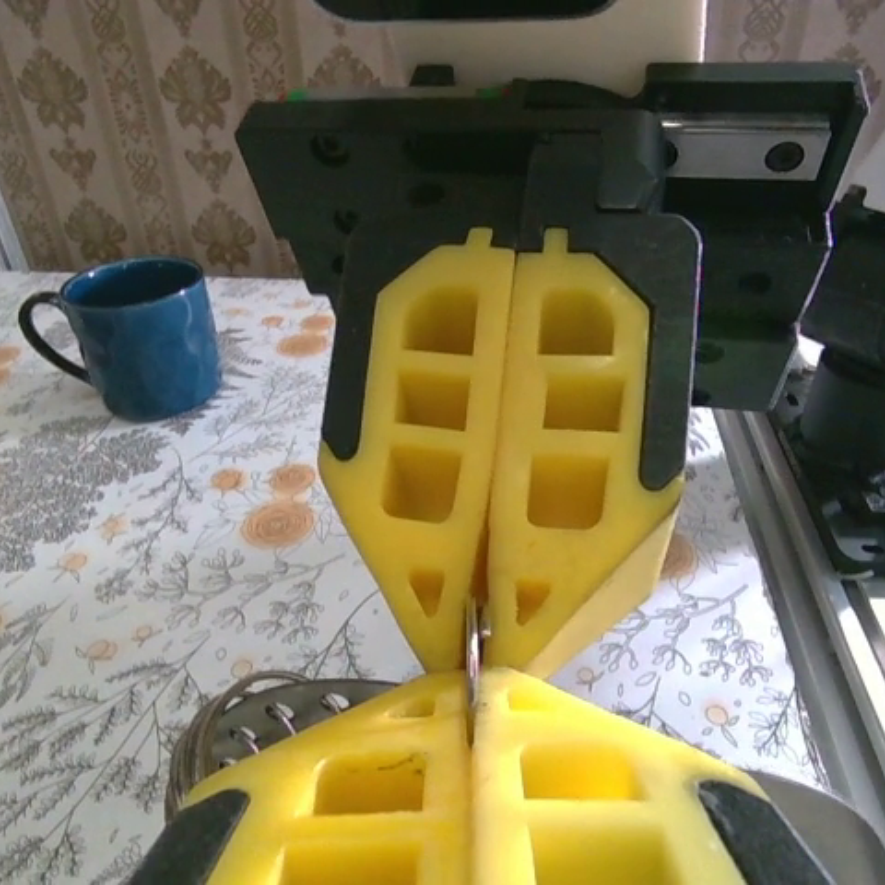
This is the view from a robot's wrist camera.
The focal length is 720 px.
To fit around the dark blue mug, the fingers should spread 0.116 m.
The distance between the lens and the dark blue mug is 0.430 m.
